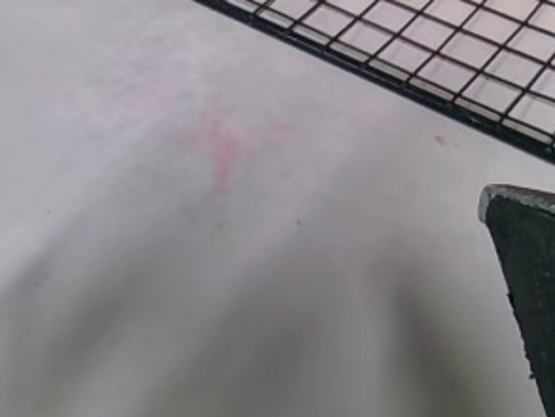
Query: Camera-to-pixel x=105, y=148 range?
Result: about 7.3 inches
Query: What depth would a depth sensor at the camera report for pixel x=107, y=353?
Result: about 6.0 inches
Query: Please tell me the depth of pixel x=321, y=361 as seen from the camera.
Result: about 6.0 inches
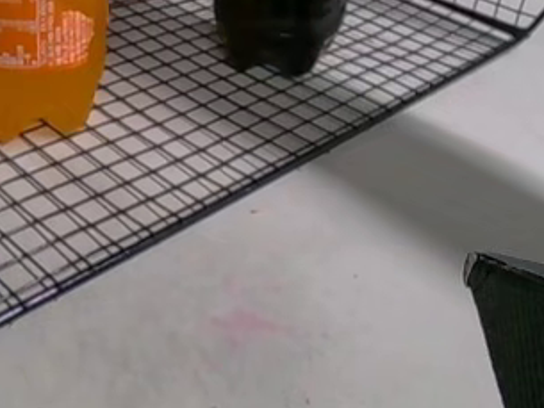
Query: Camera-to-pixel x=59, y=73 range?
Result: about 9.4 inches
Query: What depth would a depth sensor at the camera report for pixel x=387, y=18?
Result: about 15.9 inches
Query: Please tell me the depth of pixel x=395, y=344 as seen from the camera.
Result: about 8.2 inches
